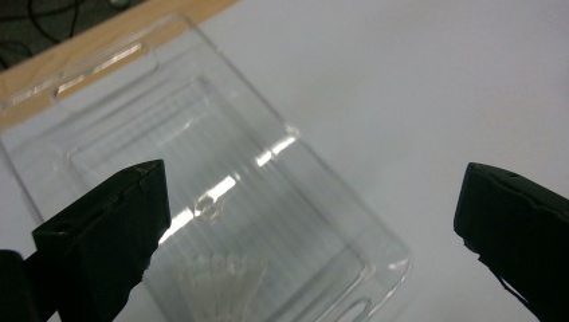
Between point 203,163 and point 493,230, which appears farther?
point 203,163

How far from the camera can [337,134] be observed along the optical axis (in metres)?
0.280

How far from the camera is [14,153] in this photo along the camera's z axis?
0.257m

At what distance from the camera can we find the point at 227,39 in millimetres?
319

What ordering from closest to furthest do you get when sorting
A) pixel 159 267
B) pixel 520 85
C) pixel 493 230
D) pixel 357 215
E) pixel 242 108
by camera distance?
pixel 493 230 < pixel 159 267 < pixel 357 215 < pixel 242 108 < pixel 520 85

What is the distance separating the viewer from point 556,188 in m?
0.268

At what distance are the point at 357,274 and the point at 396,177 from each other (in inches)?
3.69

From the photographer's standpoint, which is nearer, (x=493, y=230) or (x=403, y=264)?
(x=493, y=230)

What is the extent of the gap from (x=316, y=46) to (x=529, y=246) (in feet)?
0.959

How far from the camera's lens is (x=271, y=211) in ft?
0.818

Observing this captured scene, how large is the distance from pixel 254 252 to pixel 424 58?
274mm

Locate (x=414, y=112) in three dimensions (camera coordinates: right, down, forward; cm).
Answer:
(13.3, -4.9, 29.3)

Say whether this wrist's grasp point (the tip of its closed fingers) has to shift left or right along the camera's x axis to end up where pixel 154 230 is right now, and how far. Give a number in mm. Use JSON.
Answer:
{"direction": "left", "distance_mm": 46}

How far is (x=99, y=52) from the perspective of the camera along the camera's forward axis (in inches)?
12.63

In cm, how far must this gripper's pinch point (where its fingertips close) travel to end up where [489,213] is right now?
5.7

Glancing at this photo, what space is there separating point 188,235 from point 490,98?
12.94 inches

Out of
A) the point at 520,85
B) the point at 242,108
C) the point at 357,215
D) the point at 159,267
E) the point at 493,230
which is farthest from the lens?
the point at 520,85

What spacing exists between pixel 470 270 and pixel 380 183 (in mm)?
100

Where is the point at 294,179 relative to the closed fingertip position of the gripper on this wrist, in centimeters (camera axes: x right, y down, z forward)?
(0.0, 1.0, 14.9)

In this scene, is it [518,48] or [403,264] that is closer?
[403,264]

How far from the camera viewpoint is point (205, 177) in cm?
25.8

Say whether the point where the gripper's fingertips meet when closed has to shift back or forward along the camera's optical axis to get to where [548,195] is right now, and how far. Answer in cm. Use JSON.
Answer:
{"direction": "back", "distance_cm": 4.5}

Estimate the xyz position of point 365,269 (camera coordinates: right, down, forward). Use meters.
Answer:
(0.067, 0.088, 0.235)

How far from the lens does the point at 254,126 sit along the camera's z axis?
27.9cm

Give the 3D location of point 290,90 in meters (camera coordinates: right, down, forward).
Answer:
(0.008, -0.071, 0.297)

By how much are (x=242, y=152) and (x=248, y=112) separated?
4.3cm

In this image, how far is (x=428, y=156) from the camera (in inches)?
10.85
